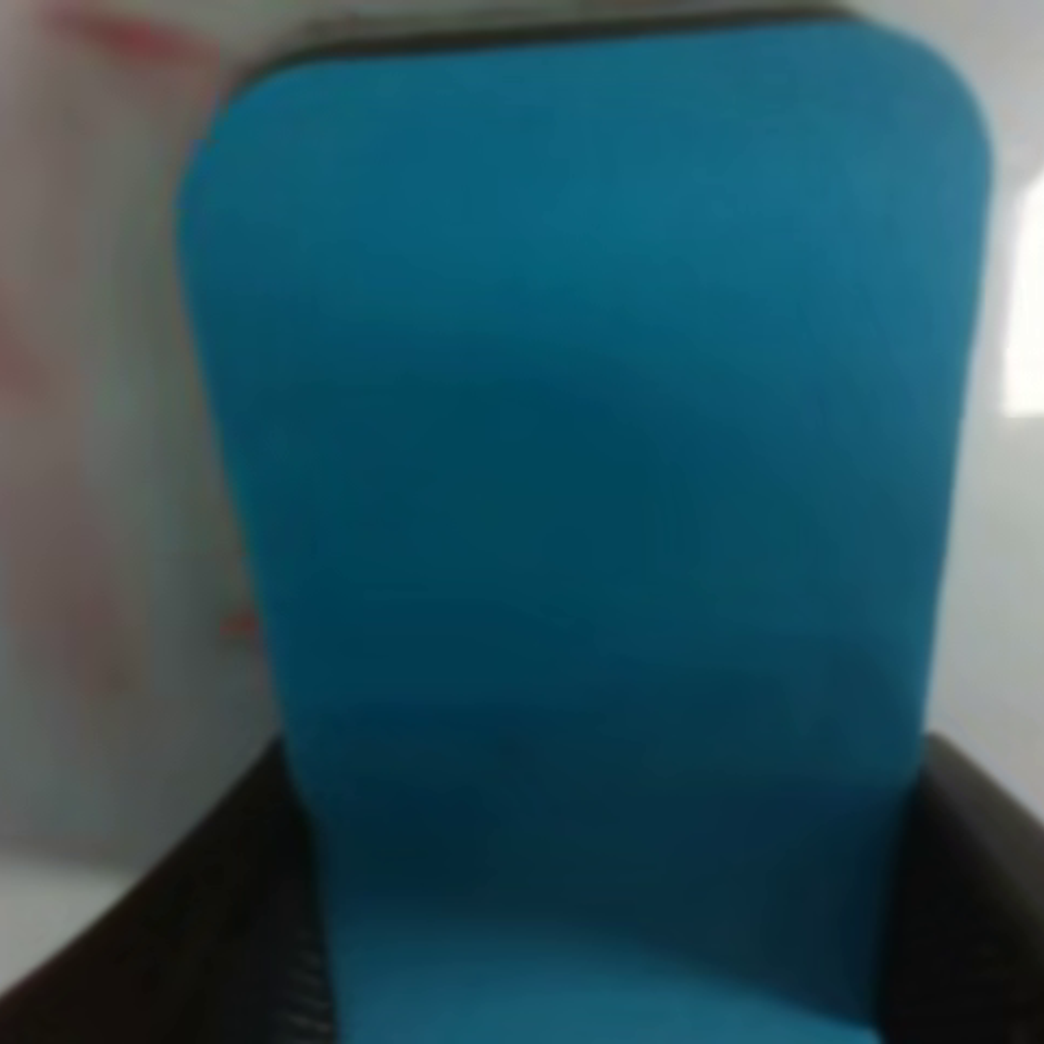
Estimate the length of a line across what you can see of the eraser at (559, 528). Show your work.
Physical size ~ 5.0 cm
Endpoints: (244, 528), (947, 528)
Size in pixels = 947 - 244 = 703 px
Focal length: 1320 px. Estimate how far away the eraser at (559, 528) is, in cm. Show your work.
Depth = focal length * physical size / size in pixels = 1320 * 5.0 / 703 = 9.4 cm
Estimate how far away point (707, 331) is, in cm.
8.8
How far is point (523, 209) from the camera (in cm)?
8.4
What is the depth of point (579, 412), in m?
0.090
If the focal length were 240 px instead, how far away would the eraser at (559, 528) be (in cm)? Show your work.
Depth = focal length * physical size / size in pixels = 240 * 5.0 / 703 = 1.7 cm
